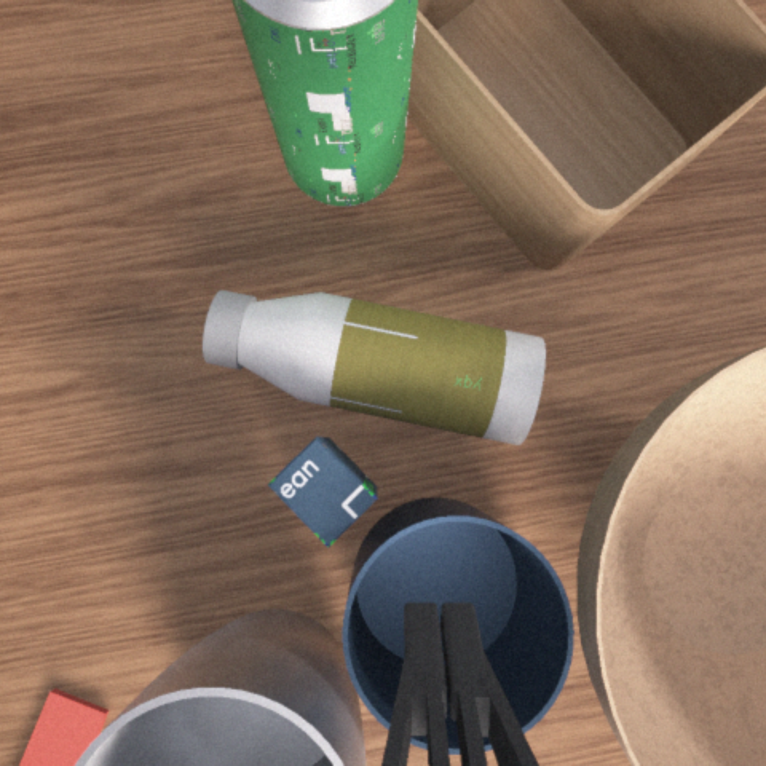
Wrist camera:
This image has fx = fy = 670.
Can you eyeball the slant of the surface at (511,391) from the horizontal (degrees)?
11
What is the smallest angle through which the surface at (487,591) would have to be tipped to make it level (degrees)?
0
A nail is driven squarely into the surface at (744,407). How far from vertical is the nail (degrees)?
52
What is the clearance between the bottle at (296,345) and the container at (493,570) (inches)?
1.1
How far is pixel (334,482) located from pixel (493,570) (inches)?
3.8
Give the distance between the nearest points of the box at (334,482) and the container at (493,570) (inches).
0.4
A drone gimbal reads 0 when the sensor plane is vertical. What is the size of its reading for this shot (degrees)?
85
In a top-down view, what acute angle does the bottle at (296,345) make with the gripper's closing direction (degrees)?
12
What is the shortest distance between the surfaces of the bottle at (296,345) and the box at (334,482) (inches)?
0.5
